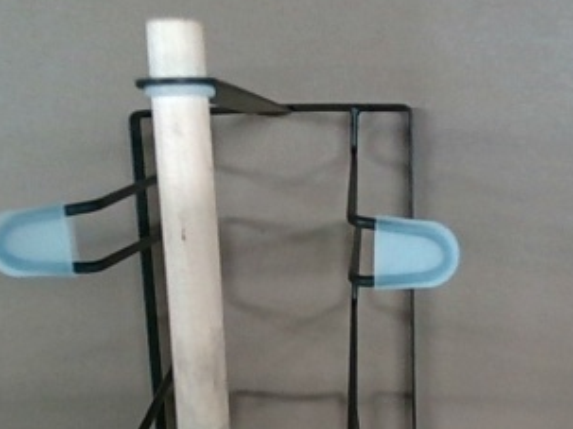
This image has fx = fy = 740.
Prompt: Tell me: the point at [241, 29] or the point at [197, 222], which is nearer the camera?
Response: point at [197, 222]

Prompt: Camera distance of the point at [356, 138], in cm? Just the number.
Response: 34.8

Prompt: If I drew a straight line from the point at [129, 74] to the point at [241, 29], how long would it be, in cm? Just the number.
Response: 5.6

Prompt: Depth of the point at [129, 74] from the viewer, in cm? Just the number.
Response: 36.0

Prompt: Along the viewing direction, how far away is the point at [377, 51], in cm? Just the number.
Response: 34.5

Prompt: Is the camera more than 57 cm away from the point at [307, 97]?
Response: Nope.

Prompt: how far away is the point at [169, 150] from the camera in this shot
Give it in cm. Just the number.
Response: 18.4

